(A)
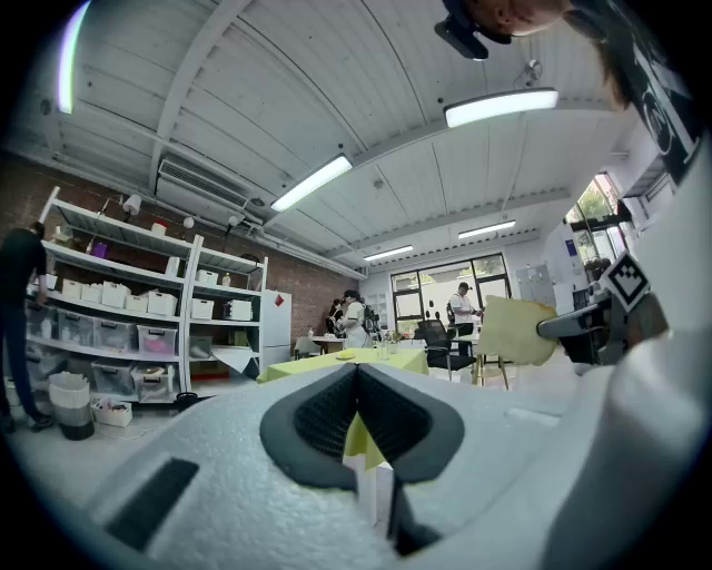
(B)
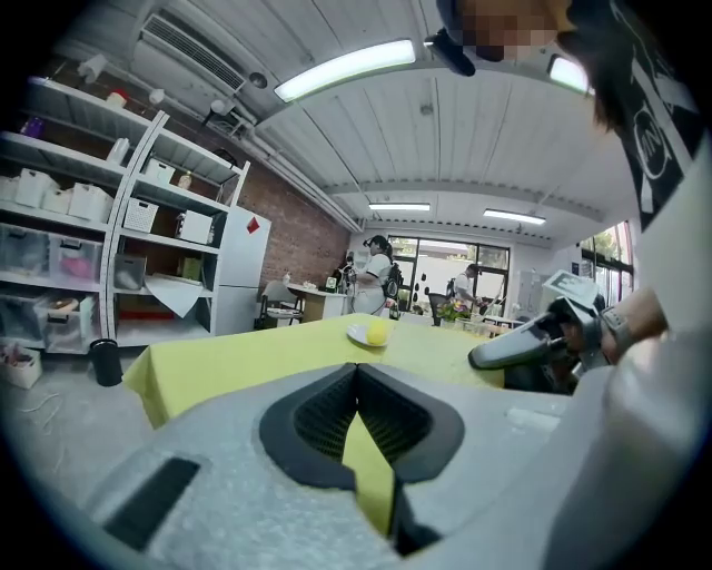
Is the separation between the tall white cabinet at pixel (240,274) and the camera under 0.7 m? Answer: Nope
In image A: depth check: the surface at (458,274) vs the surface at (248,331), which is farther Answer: The surface at (458,274)
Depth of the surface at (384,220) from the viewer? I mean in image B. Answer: 4.59 m
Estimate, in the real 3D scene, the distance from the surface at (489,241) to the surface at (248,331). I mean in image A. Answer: 5.94 m
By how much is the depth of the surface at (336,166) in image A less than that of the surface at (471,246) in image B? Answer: 2.52 m
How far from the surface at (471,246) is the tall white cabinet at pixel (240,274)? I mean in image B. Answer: 5.07 m
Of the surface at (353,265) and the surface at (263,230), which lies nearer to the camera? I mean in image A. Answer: The surface at (263,230)
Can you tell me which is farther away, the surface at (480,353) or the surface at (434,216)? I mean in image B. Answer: The surface at (434,216)
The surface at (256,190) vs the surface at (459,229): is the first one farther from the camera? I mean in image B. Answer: Nope
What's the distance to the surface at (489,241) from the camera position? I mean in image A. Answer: 3.90 m
